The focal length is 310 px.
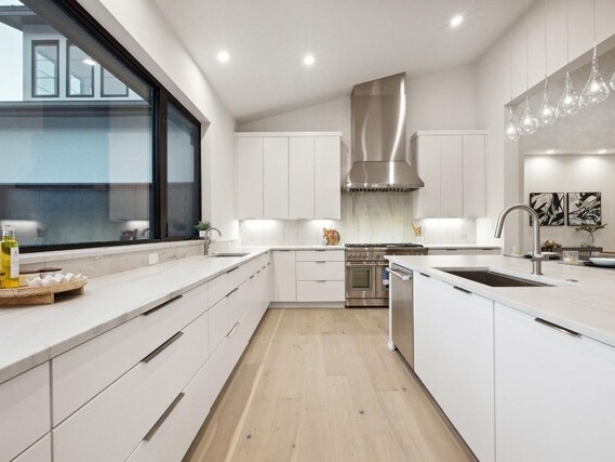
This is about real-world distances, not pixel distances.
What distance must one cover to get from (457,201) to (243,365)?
3662 millimetres

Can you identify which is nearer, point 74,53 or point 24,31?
point 24,31

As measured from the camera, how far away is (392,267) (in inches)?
109

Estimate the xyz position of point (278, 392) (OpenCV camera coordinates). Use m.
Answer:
(-0.20, 1.10, 2.13)

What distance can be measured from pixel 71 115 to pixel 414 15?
3226 mm

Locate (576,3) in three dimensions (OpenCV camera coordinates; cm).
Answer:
(246, -207, 288)

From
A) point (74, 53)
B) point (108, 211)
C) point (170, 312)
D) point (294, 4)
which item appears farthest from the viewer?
point (294, 4)

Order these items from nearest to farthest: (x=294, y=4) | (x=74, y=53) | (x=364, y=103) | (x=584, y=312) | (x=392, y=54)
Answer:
(x=584, y=312), (x=74, y=53), (x=294, y=4), (x=392, y=54), (x=364, y=103)

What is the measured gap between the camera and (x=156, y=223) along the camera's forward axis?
267 cm

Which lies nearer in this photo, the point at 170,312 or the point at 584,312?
the point at 584,312

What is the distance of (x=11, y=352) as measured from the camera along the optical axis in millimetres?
633

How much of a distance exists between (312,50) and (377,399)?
10.9ft

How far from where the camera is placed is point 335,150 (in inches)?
180

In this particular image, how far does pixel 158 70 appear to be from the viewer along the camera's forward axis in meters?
2.42

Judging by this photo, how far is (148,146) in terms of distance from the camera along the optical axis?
262cm

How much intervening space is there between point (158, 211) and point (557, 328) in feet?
8.87

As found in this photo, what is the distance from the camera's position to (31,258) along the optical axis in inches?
52.7

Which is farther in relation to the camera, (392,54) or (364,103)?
(364,103)

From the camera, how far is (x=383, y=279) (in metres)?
4.39

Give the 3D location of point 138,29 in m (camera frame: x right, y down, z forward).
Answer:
(-1.11, -1.33, 2.05)

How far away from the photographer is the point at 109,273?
1.83m

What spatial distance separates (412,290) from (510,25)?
3762mm

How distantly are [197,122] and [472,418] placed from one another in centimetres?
361
